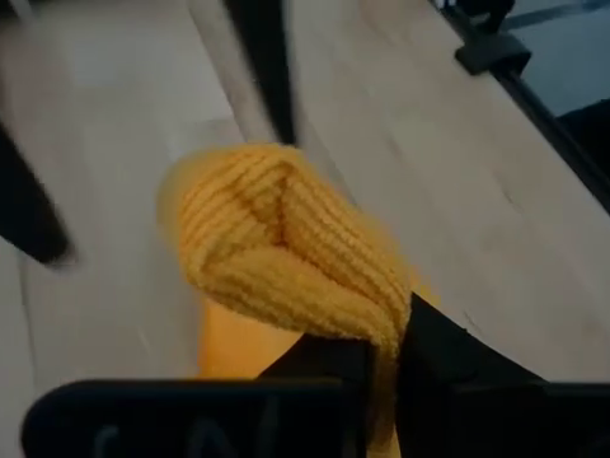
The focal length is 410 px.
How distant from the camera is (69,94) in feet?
0.938

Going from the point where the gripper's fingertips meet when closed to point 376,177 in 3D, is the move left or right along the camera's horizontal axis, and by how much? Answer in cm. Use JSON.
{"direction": "right", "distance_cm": 2.5}

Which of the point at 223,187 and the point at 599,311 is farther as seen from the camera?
the point at 599,311

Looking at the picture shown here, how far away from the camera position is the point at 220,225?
0.077 meters

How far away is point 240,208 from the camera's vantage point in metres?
0.078

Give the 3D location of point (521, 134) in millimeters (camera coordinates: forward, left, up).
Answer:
(277, -153, 67)

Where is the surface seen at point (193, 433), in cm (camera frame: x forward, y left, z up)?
(3.6, 0.9, -1.8)

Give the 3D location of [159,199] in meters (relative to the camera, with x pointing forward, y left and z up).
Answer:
(0.248, 0.084, 0.017)

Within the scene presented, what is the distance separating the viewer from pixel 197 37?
316 mm

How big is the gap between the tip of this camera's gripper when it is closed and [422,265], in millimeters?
129

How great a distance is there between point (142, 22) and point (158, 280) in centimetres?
21.2

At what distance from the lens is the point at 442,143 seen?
0.891 ft

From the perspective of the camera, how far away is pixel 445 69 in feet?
1.005

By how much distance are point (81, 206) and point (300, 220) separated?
0.683 ft

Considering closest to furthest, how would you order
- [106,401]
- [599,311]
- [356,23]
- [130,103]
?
[106,401] → [599,311] → [130,103] → [356,23]

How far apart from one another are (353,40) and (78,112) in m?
0.202

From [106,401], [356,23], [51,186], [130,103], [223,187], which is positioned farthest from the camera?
[356,23]

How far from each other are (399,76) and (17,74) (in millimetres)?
263

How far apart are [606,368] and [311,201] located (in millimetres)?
213

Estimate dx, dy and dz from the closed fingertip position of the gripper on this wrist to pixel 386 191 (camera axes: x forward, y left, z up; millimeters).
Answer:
(145, -31, 43)

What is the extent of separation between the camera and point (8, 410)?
0.194 m

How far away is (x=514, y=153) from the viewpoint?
268mm

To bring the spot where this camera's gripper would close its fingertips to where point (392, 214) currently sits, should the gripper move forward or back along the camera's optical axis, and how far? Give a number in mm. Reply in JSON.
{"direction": "forward", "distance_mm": 136}

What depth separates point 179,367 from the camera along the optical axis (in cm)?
20.2

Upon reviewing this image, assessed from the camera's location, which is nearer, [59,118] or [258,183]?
[258,183]

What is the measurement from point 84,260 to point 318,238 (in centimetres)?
19.2

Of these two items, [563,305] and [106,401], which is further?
[563,305]
